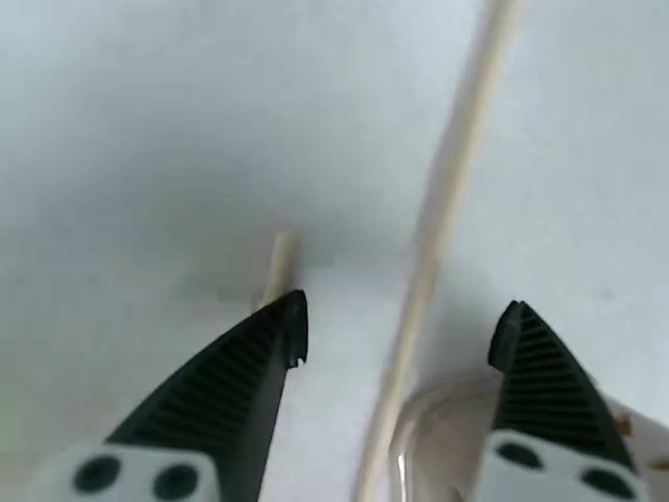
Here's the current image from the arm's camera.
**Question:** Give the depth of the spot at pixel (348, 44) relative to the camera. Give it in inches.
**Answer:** It's about 5.1 in away.

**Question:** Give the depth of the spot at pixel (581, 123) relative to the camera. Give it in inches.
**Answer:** It's about 6.1 in away.

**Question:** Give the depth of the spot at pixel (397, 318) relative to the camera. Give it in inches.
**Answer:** It's about 5.7 in away.

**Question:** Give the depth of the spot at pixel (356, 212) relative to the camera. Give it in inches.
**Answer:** It's about 5.3 in away.

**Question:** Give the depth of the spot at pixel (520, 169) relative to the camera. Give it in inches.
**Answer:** It's about 6.0 in away.

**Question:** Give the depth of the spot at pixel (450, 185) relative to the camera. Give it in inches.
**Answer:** It's about 5.7 in away.

